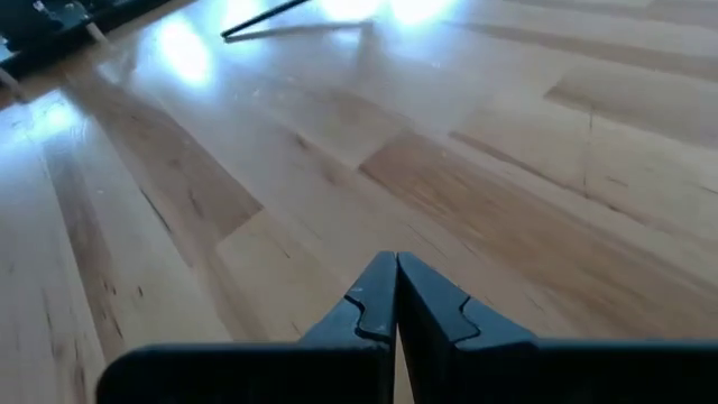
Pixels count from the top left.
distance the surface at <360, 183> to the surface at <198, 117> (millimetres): 151
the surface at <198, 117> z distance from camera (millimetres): 256
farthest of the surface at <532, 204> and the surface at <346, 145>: surface at <346, 145>
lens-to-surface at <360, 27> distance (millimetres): 287
